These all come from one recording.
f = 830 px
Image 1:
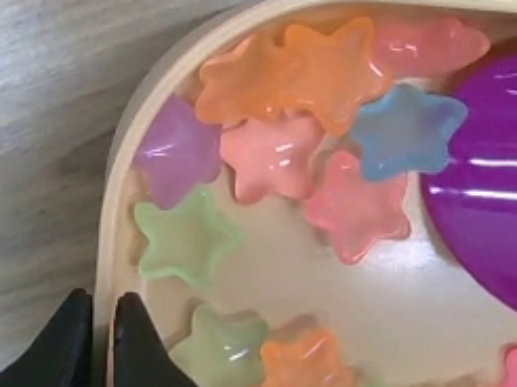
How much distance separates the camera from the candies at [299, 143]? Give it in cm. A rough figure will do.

16 centimeters

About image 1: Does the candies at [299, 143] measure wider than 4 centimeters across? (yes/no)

no

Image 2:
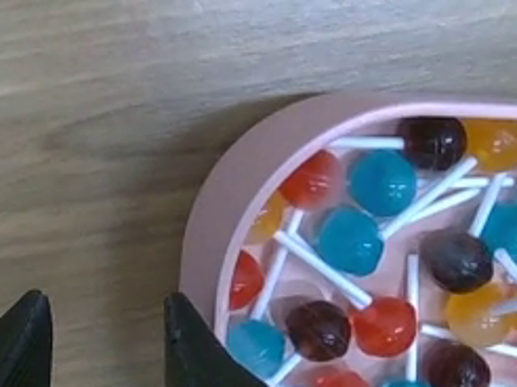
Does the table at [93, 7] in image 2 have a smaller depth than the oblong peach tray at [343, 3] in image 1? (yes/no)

no

